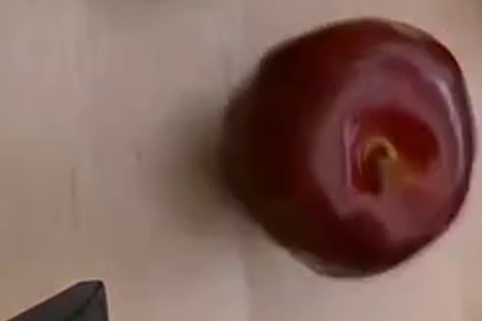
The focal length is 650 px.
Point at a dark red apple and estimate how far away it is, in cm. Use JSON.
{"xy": [353, 146], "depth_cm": 16.7}
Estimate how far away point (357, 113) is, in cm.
16.9
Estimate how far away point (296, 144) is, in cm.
16.9
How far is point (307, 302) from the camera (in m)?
0.248
